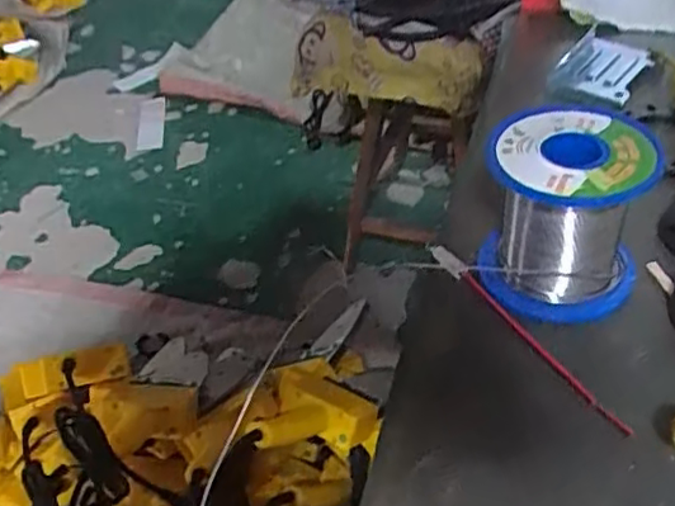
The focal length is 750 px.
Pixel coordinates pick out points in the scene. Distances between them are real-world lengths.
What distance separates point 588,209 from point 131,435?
685 mm

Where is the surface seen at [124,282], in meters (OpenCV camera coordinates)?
(-0.423, 0.058, 1.481)

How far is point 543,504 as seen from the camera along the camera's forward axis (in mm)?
253

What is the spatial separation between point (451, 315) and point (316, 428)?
54.1 cm

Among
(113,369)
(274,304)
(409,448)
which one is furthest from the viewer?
(274,304)

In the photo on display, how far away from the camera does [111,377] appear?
905 millimetres

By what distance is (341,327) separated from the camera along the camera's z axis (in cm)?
109.4

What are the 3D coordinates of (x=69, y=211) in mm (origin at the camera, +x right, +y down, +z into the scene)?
(-616, -96, 1715)

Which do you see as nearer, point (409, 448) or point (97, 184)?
point (409, 448)

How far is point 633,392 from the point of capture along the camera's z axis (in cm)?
28.2

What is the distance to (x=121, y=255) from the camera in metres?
1.534

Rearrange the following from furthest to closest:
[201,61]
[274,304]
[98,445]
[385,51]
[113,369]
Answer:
[201,61] > [274,304] > [385,51] > [113,369] > [98,445]

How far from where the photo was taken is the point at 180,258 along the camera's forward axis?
154.2 centimetres

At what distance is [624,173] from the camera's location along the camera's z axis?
11.20 inches

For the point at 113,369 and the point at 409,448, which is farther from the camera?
the point at 113,369

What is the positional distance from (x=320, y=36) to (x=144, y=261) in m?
0.641

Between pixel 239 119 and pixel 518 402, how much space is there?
68.46 inches

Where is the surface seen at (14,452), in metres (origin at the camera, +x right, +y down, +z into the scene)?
(-0.453, 0.280, 1.038)

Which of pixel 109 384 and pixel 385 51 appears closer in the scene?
pixel 109 384

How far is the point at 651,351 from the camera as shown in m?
0.297

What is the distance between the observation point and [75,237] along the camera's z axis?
1.604m

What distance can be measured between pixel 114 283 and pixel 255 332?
339mm

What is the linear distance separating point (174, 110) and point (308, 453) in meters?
1.417
